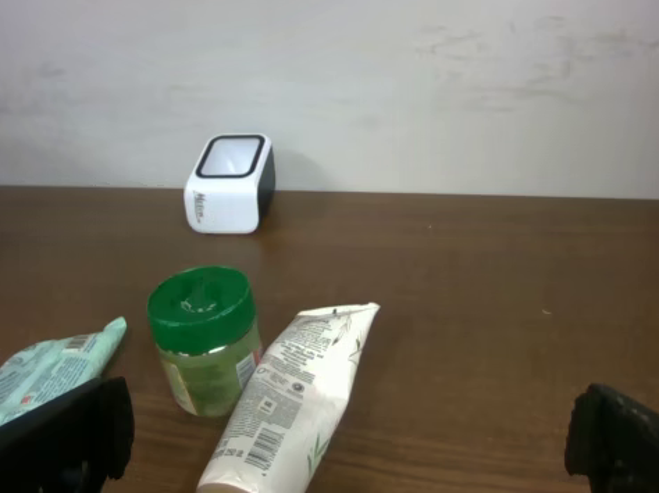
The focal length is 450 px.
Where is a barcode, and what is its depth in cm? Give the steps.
Location: (269, 439)
Opposite edges: (256, 466), (272, 431)
Apparent size = √((272 − 256)² + (466 − 431)²) = 38 px
Actual size ≈ 2.0 cm
Depth = focal length × actual size ÷ apparent size = 450 × 2.0 ÷ 38 = 23.7 cm
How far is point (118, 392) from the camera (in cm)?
9.5
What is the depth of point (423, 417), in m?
0.299
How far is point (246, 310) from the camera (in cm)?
28.7
